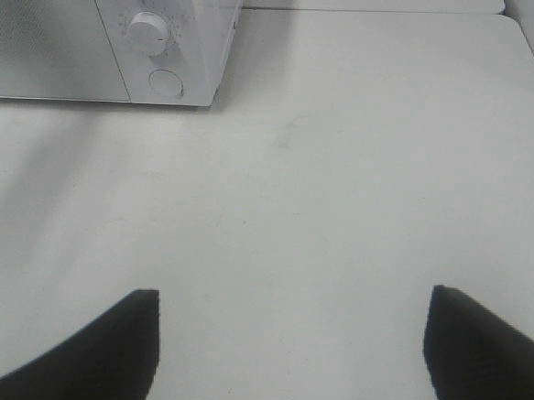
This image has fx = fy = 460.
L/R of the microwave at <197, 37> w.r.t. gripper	Left
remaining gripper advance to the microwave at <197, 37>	0.384 metres
